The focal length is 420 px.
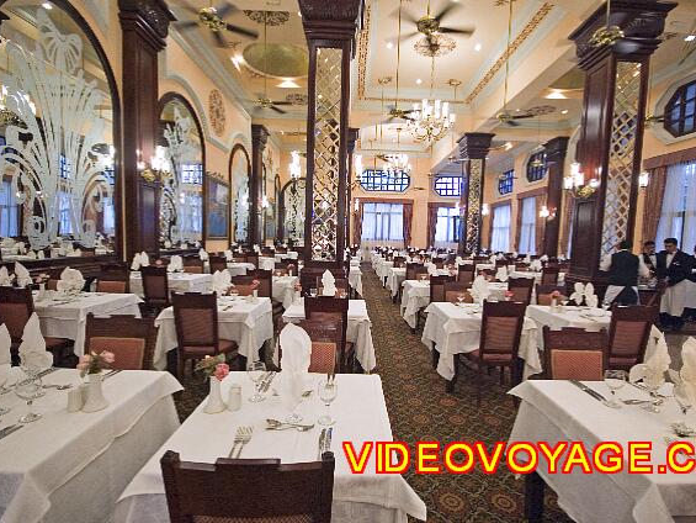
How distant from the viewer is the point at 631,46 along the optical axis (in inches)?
233

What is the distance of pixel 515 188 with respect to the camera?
18039 mm

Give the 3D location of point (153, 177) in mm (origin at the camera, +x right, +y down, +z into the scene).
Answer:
(-3371, -1464, 7327)

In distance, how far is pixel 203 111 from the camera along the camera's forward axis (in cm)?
1000

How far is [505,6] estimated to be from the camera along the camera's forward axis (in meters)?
7.10

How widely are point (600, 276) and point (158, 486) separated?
6.44 metres

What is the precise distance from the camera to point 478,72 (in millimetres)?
10013

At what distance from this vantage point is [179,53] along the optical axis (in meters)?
8.62

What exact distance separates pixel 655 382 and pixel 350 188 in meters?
10.6

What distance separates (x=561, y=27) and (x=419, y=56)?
3.03 metres

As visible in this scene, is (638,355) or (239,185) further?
(239,185)

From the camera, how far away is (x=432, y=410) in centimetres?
381

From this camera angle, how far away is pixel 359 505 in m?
1.49

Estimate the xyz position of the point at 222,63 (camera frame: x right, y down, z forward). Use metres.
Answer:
(-3.04, -4.80, 10.20)

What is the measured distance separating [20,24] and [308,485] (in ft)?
20.7

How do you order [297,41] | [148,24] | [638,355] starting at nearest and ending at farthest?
[638,355], [148,24], [297,41]

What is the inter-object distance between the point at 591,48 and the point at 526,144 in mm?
10831

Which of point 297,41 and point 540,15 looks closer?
point 540,15

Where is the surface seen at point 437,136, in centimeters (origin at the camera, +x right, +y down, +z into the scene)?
(189, -262, 864)

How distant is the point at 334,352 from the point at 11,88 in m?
5.02

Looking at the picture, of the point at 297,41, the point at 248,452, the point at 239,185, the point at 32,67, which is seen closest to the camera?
the point at 248,452

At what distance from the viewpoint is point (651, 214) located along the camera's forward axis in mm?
9863

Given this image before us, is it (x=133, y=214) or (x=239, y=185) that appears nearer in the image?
(x=133, y=214)
